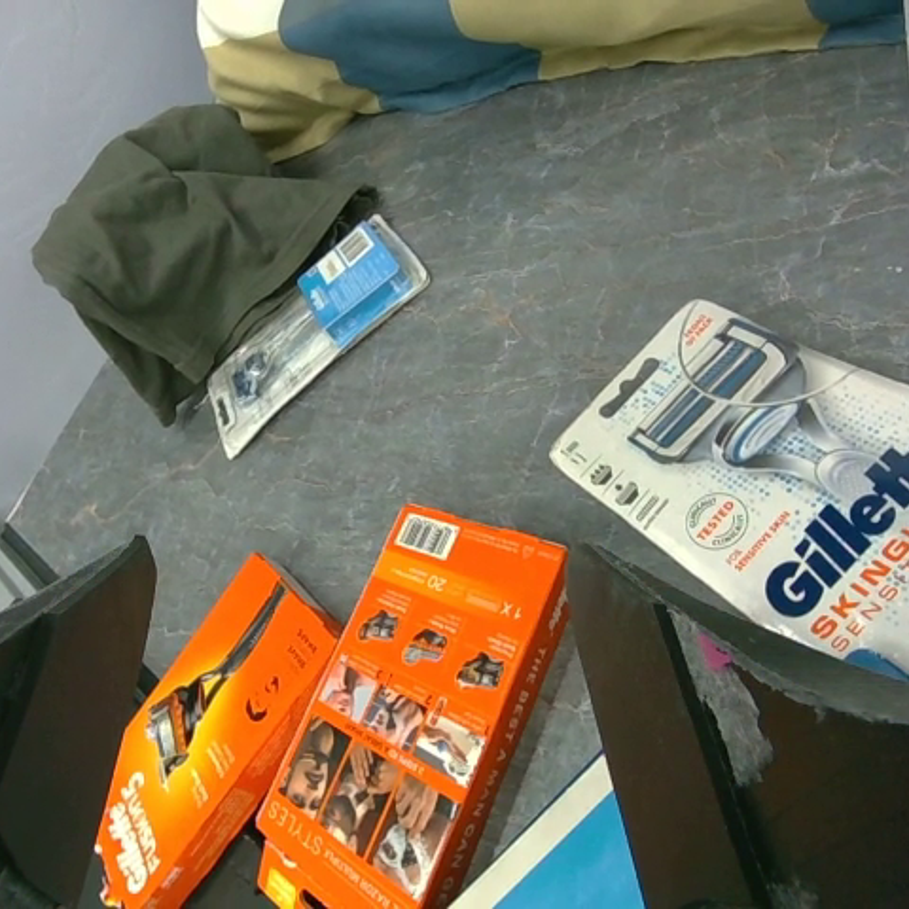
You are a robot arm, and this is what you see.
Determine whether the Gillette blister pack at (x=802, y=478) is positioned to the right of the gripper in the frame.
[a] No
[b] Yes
b
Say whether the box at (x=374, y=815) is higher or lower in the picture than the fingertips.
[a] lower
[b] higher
a
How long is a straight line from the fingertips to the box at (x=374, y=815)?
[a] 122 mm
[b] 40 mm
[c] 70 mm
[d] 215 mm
d
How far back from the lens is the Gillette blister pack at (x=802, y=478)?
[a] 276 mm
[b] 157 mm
a
